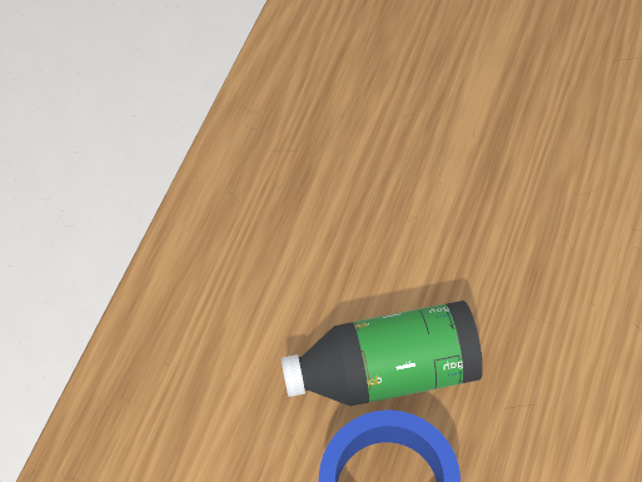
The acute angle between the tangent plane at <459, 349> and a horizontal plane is 29°.
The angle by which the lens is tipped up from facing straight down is 28°.
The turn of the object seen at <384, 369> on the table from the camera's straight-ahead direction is 83°.
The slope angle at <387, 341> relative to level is 3°.
